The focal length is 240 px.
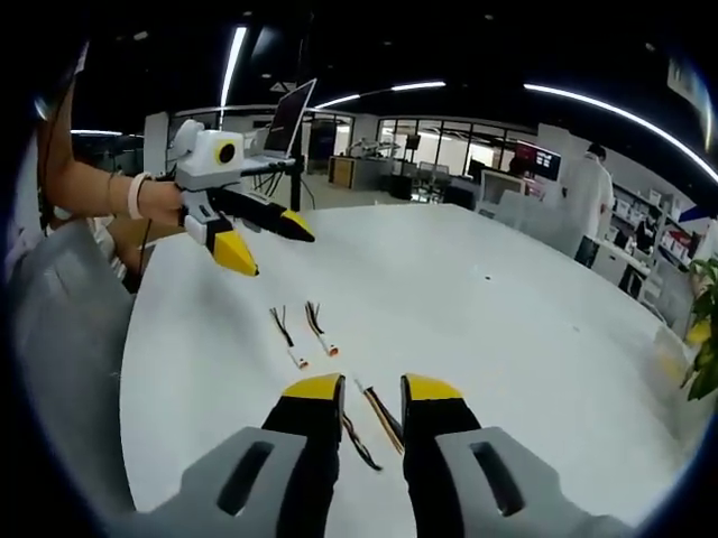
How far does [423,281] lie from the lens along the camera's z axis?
1.276ft

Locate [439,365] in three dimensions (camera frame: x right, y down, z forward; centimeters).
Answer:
(7.8, 9.8, 23.4)

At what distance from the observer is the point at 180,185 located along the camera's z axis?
18.9 centimetres

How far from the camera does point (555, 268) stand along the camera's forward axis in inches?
21.67

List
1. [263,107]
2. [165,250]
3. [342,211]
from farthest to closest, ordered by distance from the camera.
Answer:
[263,107] → [342,211] → [165,250]

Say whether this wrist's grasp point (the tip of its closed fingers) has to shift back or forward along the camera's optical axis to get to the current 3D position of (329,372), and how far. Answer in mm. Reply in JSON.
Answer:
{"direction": "forward", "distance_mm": 86}

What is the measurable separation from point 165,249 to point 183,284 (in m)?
0.192

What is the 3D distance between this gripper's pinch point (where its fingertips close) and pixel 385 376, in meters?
0.101

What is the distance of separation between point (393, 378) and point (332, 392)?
0.143 metres

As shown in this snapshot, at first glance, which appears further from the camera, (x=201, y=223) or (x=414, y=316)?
(x=414, y=316)

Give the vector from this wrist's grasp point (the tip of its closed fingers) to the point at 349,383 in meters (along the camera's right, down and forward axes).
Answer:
(-0.027, 0.047, 0.077)

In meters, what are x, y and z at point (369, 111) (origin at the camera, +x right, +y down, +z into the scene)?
(0.075, -4.398, 5.339)

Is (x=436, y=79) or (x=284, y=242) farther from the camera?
(x=436, y=79)

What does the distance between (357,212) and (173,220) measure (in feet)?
1.847

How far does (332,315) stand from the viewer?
29.0cm

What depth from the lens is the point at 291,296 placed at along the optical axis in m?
0.314

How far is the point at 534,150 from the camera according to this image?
236.9 cm

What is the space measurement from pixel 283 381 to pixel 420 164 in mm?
5796

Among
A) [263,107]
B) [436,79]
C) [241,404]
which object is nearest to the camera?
[241,404]

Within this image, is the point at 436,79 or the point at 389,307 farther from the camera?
the point at 436,79

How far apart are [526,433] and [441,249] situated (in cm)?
43.4

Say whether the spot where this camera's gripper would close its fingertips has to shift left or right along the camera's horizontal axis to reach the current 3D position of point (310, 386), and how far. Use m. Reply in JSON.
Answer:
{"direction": "left", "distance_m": 0.036}

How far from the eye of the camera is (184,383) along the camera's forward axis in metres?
0.162

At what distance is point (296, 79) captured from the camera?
3.559m

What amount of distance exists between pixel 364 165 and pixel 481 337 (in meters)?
5.080

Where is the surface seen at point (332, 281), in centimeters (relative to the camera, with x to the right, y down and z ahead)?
(-5.2, 1.2, 35.8)

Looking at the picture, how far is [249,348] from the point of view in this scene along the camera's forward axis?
223 mm
